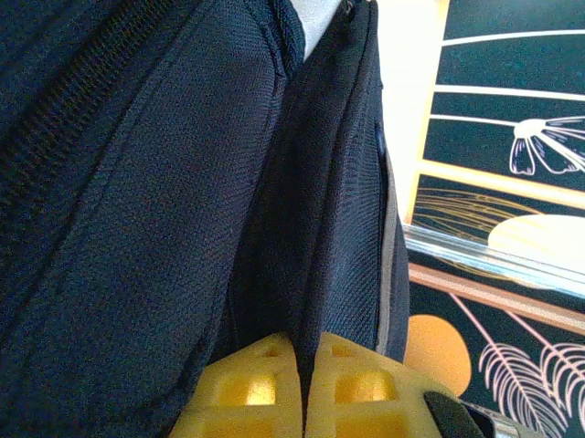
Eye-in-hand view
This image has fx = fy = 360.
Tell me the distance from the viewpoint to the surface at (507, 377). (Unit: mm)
718 millimeters
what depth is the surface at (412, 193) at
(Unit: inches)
29.6 inches
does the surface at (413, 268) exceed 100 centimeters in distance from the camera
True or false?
false
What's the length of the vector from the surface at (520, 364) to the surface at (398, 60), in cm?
64.6 centimeters
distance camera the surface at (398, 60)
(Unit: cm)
49.4 centimeters
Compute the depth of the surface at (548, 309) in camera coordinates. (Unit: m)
0.762 meters
